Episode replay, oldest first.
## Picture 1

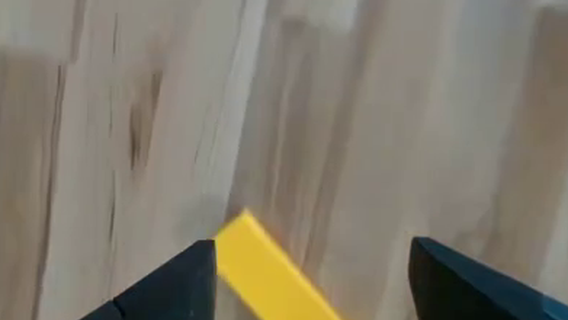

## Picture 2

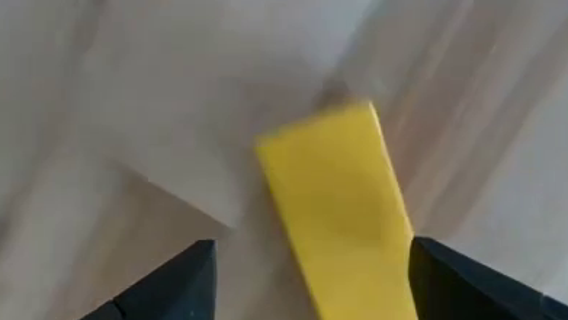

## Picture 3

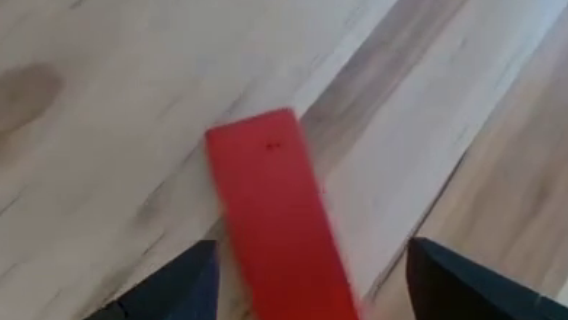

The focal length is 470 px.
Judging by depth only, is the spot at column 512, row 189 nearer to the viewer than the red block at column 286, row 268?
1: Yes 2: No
2

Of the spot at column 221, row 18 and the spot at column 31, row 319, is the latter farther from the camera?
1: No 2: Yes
1

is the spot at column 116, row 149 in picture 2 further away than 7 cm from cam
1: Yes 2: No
1

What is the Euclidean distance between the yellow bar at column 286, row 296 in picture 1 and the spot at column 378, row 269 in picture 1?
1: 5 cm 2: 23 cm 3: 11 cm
1

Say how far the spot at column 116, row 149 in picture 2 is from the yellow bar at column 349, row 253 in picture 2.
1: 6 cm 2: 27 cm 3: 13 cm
1

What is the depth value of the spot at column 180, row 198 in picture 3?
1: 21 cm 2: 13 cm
2

